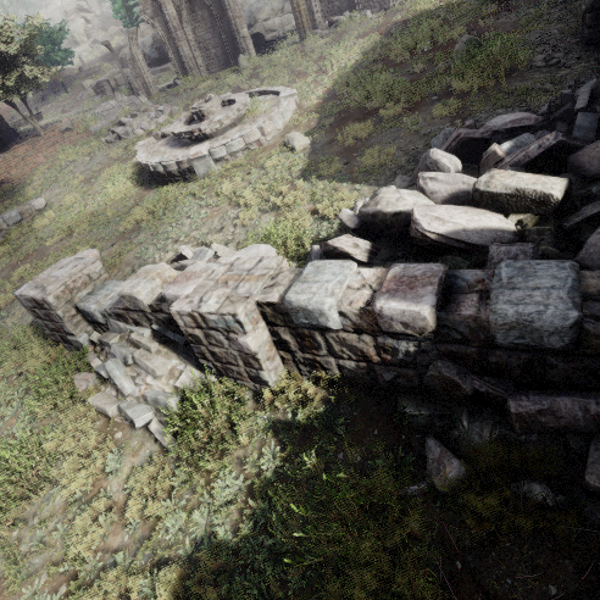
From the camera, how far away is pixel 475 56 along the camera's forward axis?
9336 millimetres

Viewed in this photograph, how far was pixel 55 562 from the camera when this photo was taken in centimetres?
523

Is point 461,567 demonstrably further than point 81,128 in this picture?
No

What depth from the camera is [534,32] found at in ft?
33.7

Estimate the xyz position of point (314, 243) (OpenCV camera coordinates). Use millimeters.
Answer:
(272, -1163, 7819)

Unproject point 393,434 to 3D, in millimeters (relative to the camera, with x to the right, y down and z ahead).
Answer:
(1094, 1576, 4772)

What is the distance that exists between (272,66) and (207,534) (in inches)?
758

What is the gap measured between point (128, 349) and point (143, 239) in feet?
15.9

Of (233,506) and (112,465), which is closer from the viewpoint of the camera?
(233,506)

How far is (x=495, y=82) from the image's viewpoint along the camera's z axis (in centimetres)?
910

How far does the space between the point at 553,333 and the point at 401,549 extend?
2358mm

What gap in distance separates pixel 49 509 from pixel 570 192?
839cm

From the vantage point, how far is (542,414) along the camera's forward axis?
12.9 ft

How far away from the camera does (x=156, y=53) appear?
42.0 m

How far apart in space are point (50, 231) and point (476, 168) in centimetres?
1433

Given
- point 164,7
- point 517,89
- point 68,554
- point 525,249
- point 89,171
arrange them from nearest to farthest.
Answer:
point 525,249, point 68,554, point 517,89, point 89,171, point 164,7

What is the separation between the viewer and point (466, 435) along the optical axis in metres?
4.27

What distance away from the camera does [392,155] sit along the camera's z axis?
884 centimetres

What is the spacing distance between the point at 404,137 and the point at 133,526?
30.3 feet

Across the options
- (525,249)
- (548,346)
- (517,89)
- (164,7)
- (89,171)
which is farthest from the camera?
(164,7)

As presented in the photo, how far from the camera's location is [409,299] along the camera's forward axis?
13.3 ft

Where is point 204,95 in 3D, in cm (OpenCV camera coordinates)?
(-513, -1093, 1999)

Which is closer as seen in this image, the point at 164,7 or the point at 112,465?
the point at 112,465
